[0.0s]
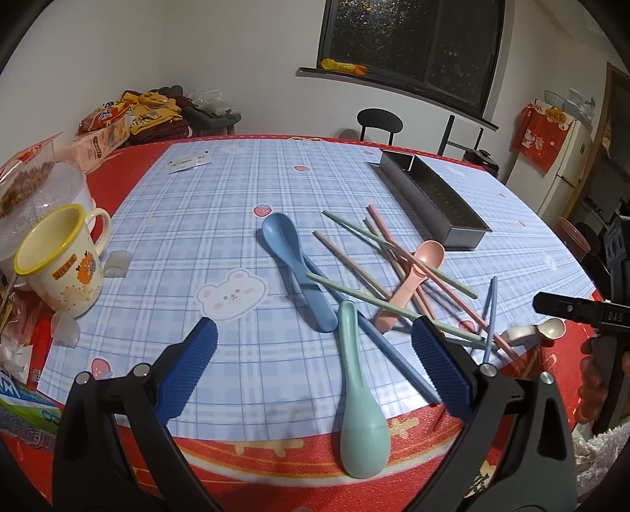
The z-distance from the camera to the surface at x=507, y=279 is 28.3 cm.
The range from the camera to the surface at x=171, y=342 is 16.7 cm.
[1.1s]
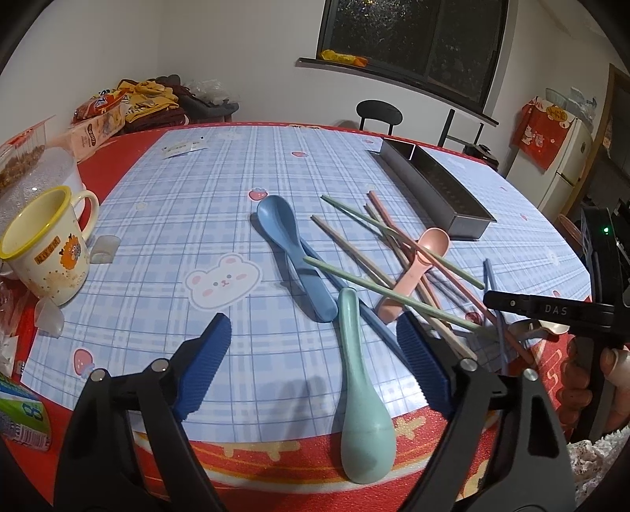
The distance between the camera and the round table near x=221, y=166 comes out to 34.6 cm.
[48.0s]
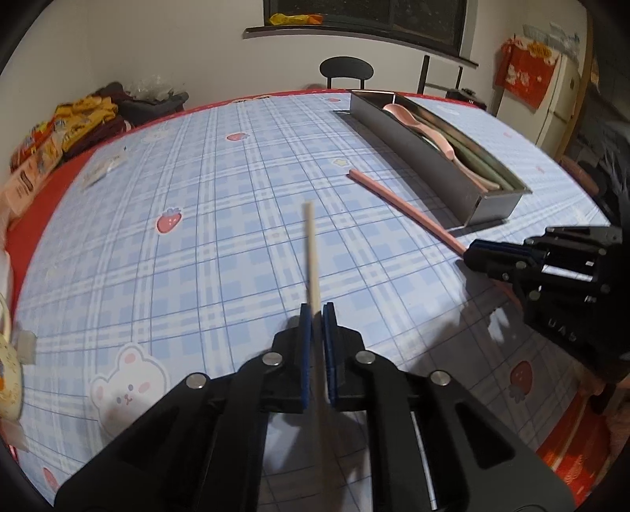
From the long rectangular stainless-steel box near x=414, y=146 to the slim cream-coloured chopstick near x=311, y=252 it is 16.1 cm.
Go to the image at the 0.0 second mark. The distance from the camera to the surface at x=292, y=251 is 25.6 cm.
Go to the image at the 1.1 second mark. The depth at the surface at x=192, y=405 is 6.1 cm.
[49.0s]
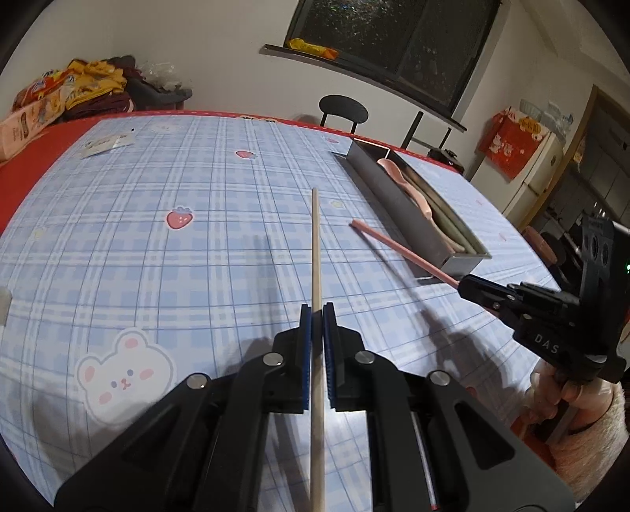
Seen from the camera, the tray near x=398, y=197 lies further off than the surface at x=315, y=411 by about 20.2 cm.
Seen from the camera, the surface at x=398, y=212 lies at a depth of 28.5 cm.
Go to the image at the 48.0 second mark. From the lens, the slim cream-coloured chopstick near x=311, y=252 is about 15.9 cm away.
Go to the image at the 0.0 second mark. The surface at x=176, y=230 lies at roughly 26.7 cm from the camera.
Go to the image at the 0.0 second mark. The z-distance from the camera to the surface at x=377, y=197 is 39.2 cm.
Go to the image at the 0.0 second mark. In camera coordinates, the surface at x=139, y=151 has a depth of 46.0 cm.
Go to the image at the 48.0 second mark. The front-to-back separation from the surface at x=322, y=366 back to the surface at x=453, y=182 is 6.6 cm.
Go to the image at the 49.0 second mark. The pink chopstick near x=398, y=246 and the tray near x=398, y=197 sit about 7.9 cm from each other.
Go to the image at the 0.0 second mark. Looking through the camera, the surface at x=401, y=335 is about 20.5 cm away.
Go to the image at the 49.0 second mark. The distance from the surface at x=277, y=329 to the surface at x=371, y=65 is 154.7 cm.
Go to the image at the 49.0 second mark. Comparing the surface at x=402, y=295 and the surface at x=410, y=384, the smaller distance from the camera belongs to the surface at x=410, y=384.
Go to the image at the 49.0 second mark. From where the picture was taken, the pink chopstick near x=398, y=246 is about 23.5 cm away.
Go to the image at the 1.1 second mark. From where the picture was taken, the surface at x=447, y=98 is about 118.2 cm away.
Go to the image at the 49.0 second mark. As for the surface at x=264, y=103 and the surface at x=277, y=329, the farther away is the surface at x=264, y=103.
